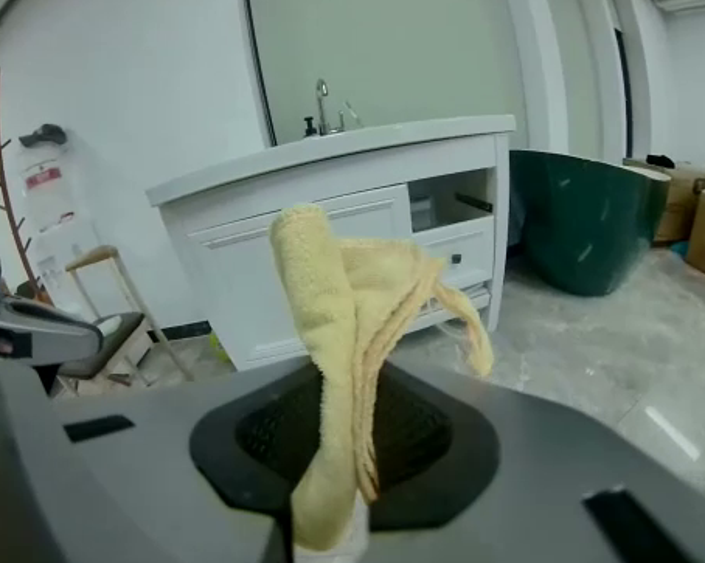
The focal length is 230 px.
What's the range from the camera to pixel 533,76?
Estimated at 89.4 cm.

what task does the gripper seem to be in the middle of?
holding up a yellow cloth

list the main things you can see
A yellow cloth in the gripper, a white vanity cabinet with a faucet, a mirror, a dark green tub, a chair, a coat rack and some cardboard boxes.

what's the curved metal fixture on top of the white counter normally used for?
running water into the sink

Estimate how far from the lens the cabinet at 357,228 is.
About 60.7 cm.

